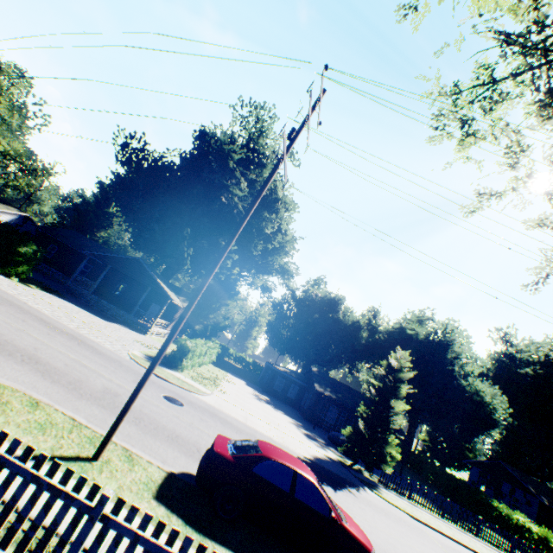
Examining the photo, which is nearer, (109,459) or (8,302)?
(109,459)

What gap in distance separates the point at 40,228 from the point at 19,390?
36.1 metres

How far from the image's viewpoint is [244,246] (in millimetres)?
41531

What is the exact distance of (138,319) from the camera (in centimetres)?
2884

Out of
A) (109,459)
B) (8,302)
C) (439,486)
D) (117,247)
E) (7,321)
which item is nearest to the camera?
(109,459)

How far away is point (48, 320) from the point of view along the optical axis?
1496 cm

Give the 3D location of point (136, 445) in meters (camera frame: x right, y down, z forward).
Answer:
(-3.84, 4.64, 7.60)

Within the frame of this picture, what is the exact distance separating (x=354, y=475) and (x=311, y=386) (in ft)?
57.0

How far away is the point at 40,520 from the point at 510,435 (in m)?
88.1

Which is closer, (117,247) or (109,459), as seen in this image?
(109,459)

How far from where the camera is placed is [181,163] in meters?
32.3

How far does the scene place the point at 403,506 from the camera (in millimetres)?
15977

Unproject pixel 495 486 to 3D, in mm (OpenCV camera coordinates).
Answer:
(29459, 28181, 37188)

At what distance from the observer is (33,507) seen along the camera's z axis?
3373 mm

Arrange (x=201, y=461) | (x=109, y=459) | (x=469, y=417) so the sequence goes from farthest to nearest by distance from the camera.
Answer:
(x=469, y=417)
(x=201, y=461)
(x=109, y=459)

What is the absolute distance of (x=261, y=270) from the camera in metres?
50.3

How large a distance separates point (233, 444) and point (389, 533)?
8.84 meters

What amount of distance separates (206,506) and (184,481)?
87cm

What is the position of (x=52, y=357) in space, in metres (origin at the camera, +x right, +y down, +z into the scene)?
(-8.37, 3.02, 10.32)

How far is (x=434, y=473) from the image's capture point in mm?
35438

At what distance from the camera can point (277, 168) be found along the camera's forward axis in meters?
8.19

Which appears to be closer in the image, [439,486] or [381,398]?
[381,398]

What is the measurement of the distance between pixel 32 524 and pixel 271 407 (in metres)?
25.4
